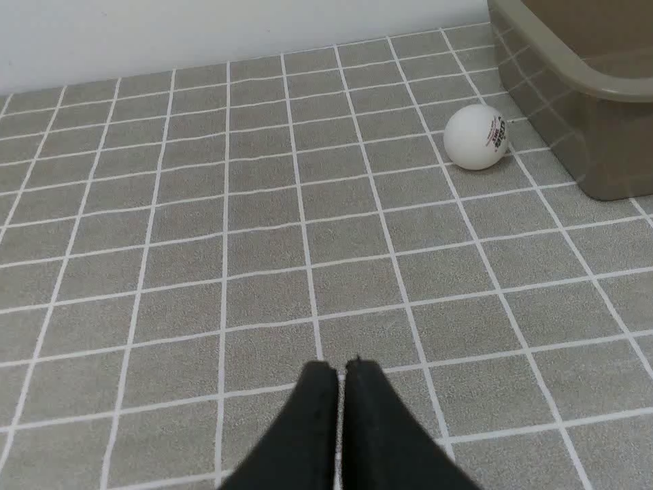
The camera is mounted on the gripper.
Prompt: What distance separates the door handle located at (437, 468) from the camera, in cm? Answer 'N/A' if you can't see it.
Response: N/A

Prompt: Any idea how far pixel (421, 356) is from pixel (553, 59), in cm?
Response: Straight line: 15.7 cm.

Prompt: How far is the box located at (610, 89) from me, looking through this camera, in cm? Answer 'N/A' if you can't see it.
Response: Around 28.3 cm.

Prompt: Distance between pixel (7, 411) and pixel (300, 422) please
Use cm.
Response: roughly 24.8 cm

